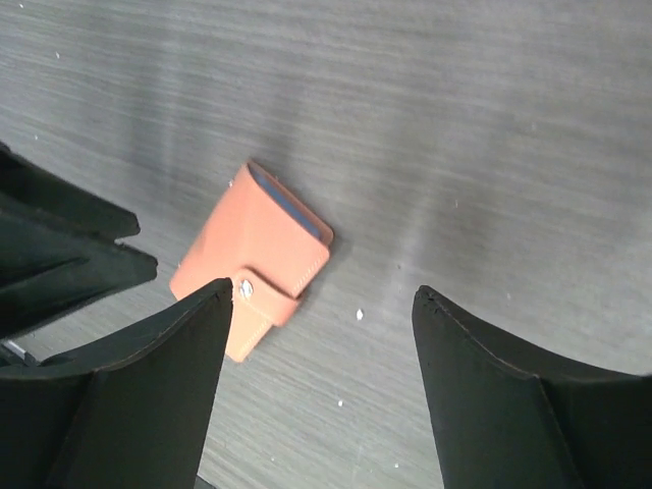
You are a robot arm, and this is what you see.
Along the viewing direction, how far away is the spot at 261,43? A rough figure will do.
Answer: 9 inches
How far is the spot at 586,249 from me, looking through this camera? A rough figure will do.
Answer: 7 inches
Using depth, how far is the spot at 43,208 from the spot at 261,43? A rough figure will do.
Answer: 6 inches
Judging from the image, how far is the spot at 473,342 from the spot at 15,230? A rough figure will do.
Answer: 7 inches
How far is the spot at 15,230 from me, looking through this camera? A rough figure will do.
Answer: 7 inches
